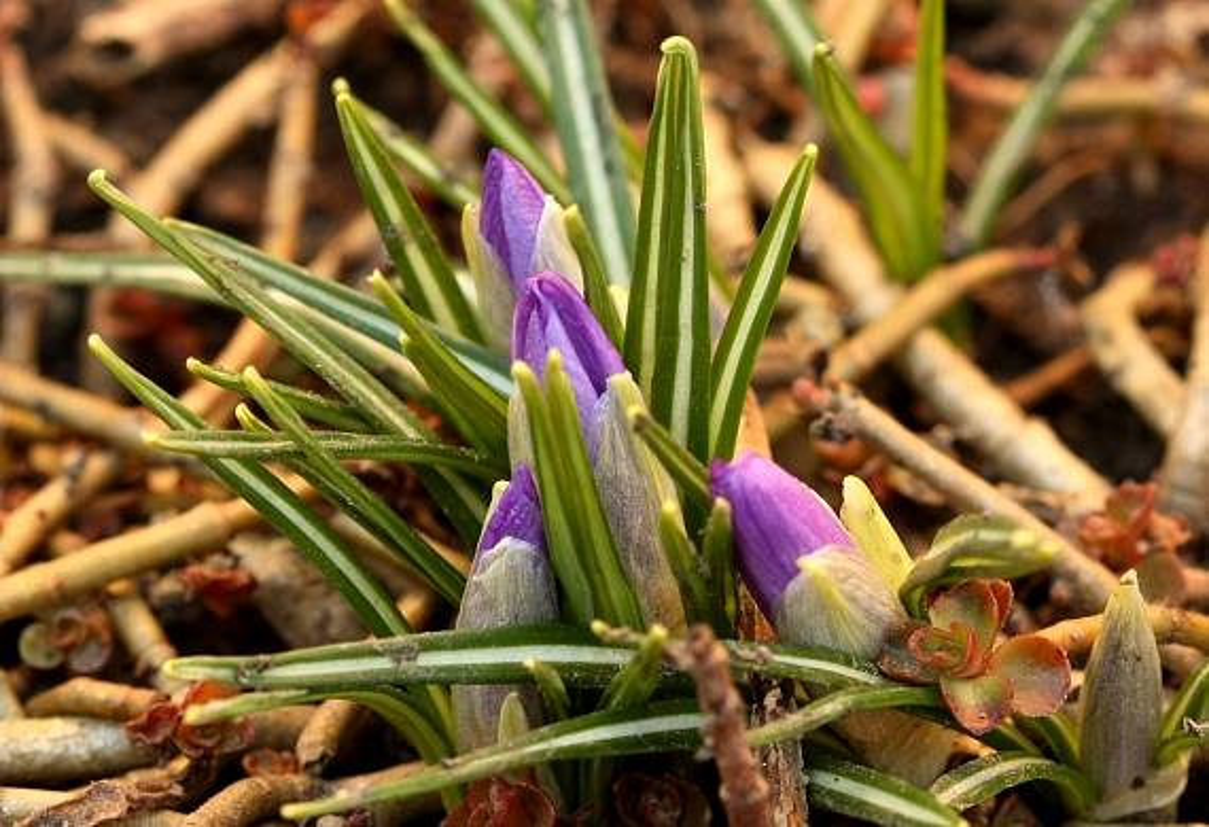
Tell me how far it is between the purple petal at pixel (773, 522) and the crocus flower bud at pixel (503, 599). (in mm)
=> about 32 mm
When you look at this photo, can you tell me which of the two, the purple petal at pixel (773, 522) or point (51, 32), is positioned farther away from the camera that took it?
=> point (51, 32)
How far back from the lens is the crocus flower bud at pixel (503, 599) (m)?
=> about 0.281 m
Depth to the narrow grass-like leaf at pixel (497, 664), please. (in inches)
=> about 10.8 in
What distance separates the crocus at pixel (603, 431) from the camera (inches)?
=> about 11.0 in
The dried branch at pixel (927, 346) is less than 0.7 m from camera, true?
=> yep
